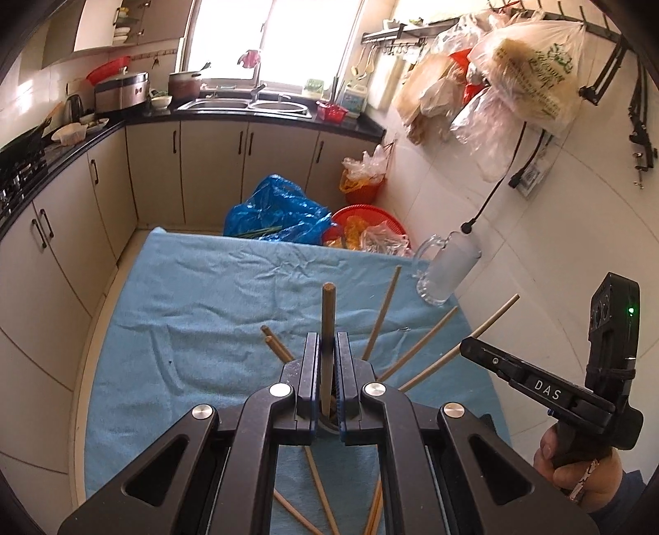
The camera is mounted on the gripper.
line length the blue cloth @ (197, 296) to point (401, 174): 39.3 inches
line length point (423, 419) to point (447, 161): 35.7 inches
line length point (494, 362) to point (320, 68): 75.8 inches
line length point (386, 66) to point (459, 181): 38.1 inches
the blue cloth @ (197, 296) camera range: 15.2 inches
